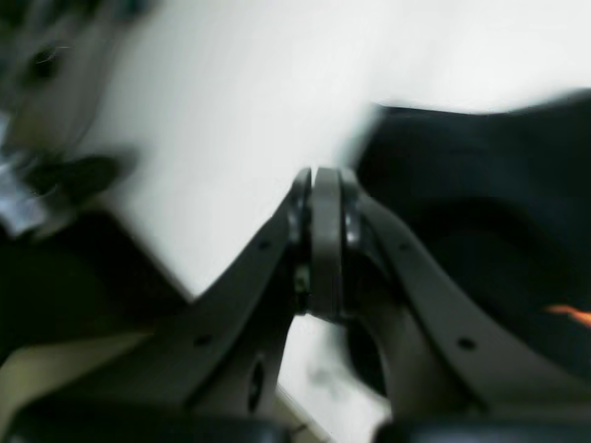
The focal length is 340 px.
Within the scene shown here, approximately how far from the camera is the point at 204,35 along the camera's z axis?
436mm

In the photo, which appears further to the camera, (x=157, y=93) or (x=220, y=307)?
(x=157, y=93)

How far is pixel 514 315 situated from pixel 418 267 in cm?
16.5

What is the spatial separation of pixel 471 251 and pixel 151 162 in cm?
41.5

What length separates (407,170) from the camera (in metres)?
0.246

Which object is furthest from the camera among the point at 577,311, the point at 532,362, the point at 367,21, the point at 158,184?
the point at 158,184

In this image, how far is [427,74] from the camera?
24.7 centimetres

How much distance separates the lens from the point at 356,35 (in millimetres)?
291

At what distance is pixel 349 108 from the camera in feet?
0.939

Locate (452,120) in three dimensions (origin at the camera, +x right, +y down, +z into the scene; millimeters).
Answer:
(111, -72, 228)

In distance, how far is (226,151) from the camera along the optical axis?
0.381m

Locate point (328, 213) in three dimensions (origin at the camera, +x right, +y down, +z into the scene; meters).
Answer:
(0.009, -0.002, 0.092)

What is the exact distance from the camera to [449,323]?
0.058 meters

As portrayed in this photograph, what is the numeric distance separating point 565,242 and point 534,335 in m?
0.058

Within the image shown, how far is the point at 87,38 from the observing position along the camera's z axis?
661 millimetres

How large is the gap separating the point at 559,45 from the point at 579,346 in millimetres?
183

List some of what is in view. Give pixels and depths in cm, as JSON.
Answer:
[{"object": "T-shirt", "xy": [522, 203], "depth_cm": 19.5}]

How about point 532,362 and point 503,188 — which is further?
point 503,188
